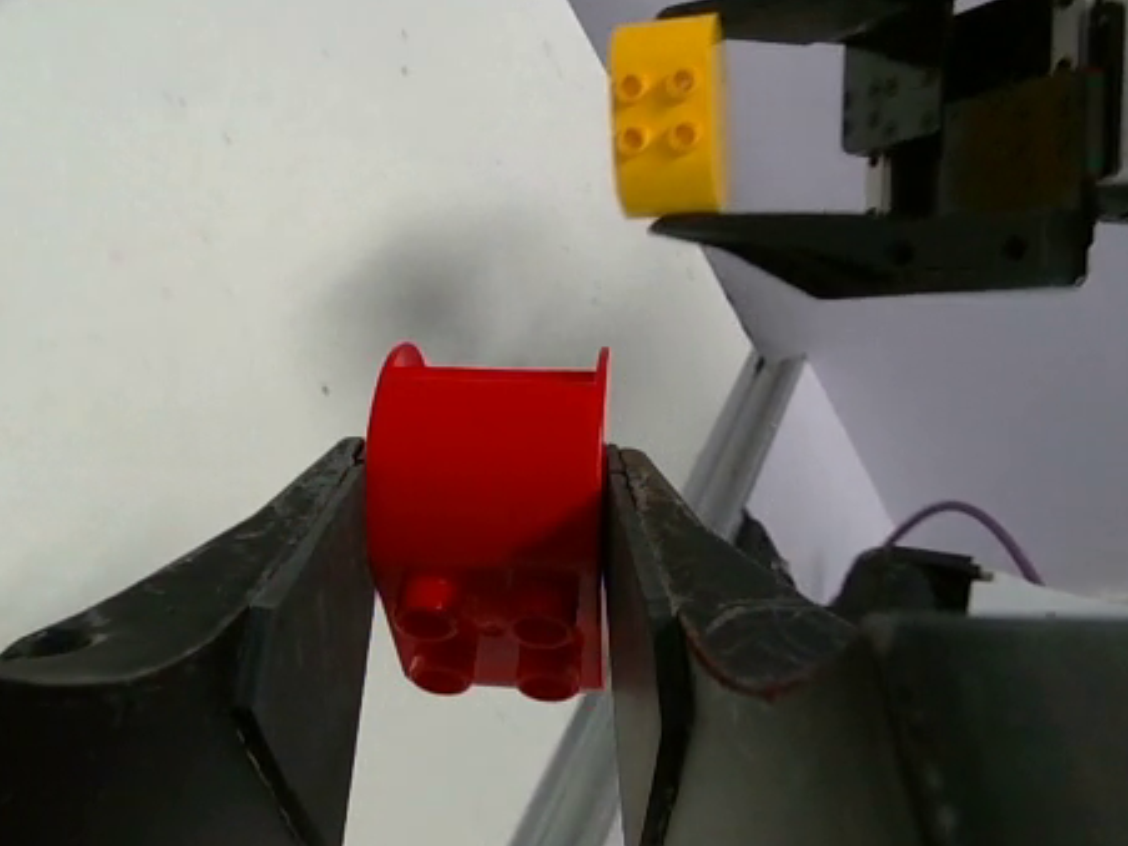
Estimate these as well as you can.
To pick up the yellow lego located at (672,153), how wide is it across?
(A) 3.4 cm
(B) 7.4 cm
(A) 3.4 cm
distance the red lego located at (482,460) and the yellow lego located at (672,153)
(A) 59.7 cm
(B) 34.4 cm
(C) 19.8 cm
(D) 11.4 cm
(C) 19.8 cm
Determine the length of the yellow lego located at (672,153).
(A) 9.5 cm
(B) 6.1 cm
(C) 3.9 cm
(B) 6.1 cm
